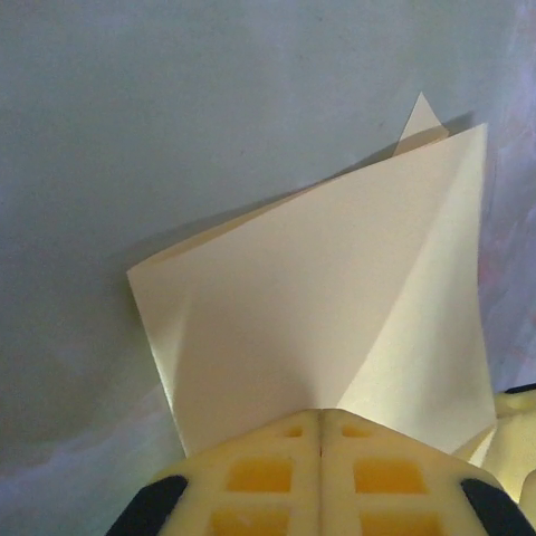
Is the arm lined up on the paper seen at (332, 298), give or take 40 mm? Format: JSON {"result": true}
